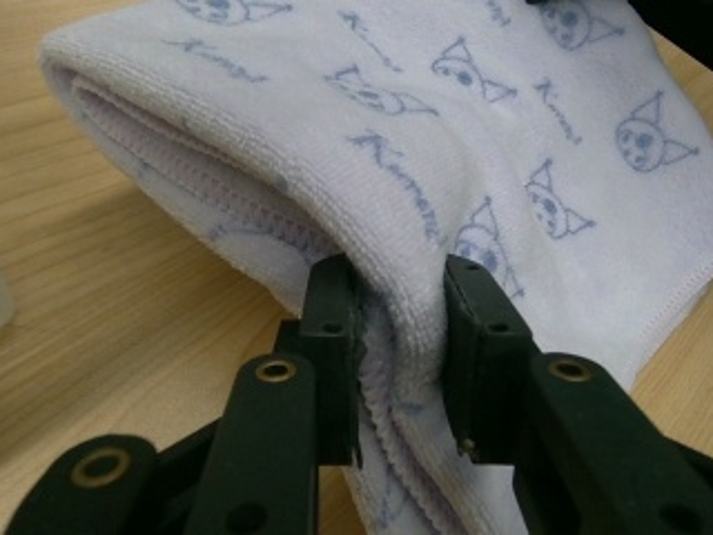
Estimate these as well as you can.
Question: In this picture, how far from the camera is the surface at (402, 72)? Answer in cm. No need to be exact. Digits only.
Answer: 14

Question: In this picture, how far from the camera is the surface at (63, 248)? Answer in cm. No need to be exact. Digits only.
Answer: 15

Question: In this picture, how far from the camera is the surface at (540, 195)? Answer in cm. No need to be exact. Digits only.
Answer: 16

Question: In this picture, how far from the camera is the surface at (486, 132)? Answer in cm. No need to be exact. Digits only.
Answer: 14

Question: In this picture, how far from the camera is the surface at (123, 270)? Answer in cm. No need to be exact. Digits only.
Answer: 15

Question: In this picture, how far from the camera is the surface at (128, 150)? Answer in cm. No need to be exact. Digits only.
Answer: 10

